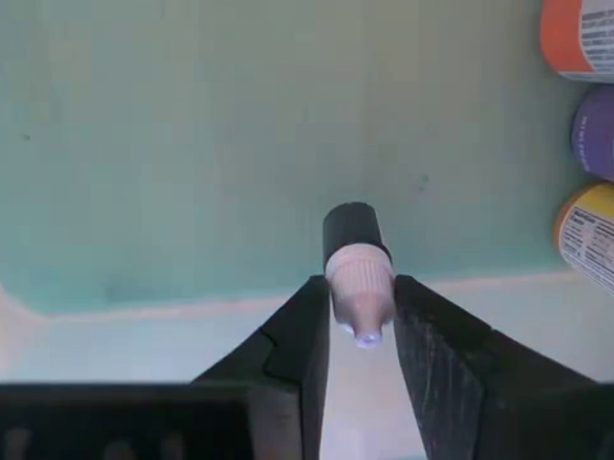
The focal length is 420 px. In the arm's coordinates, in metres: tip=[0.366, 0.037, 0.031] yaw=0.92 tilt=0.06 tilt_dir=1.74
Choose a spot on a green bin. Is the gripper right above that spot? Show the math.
Green bin: at (163, 152)
Going straight down, the gripper lands at: (355, 299)
Gap right in the image ≈ -0.058 m
Gap up in the image ≈ 0.033 m
Image right, in the arm's axes = (cos(yaw), sin(yaw)) = (cos(0.92), sin(0.92)) = (0.606, 0.796)
Image up, in the arm's axes = (-sin(yaw), cos(yaw)) = (-0.796, 0.606)
Move = gap right × image right + gap up × image up = -0.058 × (0.606, 0.796) + 0.033 × (-0.796, 0.606) = (-0.061, -0.026) m
New position = tip + move = (0.366, 0.037) + (-0.061, -0.026) = (0.305, 0.011) m
Distance to move = √((-0.061)² + (-0.026)²) = 0.066 m
Lined up (within 0.02 m)? 0.066 ≥ 0.02, so no
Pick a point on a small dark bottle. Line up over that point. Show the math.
Small dark bottle: at (353, 261)
Going straight down, the gripper lands at: (355, 299)
Gap right in the image ≈ -0.001 m
Gap up in the image ≈ 0.012 m
Image right, in the arm's axes = (cos(yaw), sin(yaw)) = (cos(0.92), sin(0.92)) = (0.606, 0.796)
Image up, in the arm's axes = (-sin(yaw), cos(yaw)) = (-0.796, 0.606)
Move = gap right × image right + gap up × image up = -0.001 × (0.606, 0.796) + 0.012 × (-0.796, 0.606) = (-0.010, 0.006) m
New position = tip + move = (0.366, 0.037) + (-0.010, 0.006) = (0.356, 0.043) m
Distance to move = √((-0.010)² + 0.006²) = 0.012 m
Lined up already (within 0.02 m)? 0.012 < 0.02, so yes
